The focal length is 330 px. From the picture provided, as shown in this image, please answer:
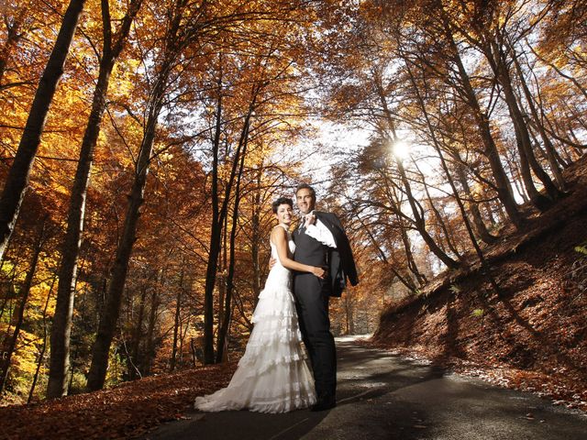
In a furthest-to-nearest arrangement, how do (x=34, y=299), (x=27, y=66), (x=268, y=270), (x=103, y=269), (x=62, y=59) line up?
1. (x=268, y=270)
2. (x=103, y=269)
3. (x=34, y=299)
4. (x=27, y=66)
5. (x=62, y=59)

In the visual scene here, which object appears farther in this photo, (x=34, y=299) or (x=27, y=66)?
(x=34, y=299)

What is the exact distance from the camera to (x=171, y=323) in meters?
27.0

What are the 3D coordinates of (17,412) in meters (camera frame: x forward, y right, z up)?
(3.76, -3.17, -2.22)

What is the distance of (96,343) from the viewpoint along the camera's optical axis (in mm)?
6527

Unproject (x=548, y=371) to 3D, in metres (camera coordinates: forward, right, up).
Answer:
(5.68, 4.44, -2.64)

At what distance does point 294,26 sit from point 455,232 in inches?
952

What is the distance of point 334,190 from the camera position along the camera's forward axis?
13.5 metres

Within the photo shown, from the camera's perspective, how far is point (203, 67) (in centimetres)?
978

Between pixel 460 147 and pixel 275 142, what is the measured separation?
752cm

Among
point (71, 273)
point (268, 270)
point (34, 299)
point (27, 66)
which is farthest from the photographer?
point (268, 270)

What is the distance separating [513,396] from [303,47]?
7.70 m

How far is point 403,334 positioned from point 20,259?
1632 centimetres

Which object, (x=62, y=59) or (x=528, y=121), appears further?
(x=528, y=121)

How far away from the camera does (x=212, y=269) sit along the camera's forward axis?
33.7 feet

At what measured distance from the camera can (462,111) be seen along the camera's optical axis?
11.4 m

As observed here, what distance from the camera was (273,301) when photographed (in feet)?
12.3

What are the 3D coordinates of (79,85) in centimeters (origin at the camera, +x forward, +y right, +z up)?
(948, -622, 390)

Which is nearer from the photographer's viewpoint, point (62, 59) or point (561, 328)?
point (62, 59)

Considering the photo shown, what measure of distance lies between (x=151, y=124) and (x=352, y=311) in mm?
48097

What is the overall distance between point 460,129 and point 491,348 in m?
6.96

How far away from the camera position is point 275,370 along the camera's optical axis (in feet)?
11.6

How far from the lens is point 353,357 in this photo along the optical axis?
955 centimetres
